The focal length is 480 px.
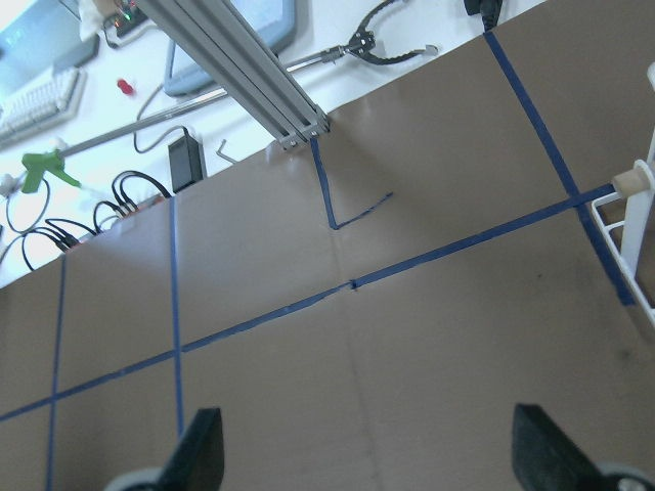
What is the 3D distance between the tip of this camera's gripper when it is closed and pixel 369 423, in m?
0.321

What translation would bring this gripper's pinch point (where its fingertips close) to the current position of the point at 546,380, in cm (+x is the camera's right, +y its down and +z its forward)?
(17.1, 5.6, 24.1)

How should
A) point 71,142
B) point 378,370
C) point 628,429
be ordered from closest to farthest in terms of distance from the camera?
point 628,429 → point 378,370 → point 71,142

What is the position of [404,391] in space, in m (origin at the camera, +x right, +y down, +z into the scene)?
(0.072, 0.139, 0.454)

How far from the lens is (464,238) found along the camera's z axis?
1.570ft

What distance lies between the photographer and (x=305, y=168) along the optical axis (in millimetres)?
606

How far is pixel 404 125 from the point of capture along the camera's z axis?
21.96 inches

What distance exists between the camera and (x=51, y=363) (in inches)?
28.23

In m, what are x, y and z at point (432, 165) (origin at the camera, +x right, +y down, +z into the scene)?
(0.113, -0.088, 0.524)

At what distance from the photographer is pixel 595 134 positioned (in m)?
0.452

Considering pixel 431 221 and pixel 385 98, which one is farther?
pixel 385 98

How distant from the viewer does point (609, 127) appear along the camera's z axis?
0.448 meters

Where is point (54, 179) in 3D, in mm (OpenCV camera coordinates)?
(-594, -143, 1026)

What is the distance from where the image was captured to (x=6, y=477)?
680 millimetres

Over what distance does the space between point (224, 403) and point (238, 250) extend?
0.188m

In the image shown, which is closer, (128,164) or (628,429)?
(628,429)

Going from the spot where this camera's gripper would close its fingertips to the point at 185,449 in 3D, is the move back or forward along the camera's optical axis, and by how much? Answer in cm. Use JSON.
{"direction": "back", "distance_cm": 4.1}

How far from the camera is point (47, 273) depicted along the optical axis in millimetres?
802

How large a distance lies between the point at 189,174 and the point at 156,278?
20.1 centimetres

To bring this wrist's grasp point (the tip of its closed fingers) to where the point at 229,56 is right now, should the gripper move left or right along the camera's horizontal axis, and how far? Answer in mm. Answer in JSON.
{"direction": "left", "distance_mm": 113}

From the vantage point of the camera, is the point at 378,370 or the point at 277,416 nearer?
the point at 378,370

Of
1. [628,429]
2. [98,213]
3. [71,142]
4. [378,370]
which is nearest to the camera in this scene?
[628,429]

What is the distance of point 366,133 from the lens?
1.900 ft

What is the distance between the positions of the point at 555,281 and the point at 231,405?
364mm

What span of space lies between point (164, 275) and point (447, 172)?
0.406 metres

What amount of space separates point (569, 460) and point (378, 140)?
489 millimetres

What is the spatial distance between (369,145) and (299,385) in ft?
0.944
